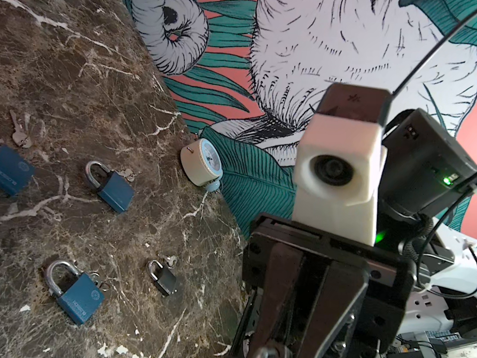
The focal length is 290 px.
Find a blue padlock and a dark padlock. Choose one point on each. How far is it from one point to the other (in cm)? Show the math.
Blue padlock: at (114, 192), depth ≈ 39.2 cm
Dark padlock: at (164, 277), depth ≈ 42.0 cm
Difference across the image ≈ 12.7 cm
Depth difference = 42.0 − 39.2 = 2.8 cm
Total distance = √(difference across the image² + depth difference²) = √(12.7² + 2.8²) = 13.0 cm
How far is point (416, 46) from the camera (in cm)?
60.4
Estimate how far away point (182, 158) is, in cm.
59.8
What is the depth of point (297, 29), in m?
0.649
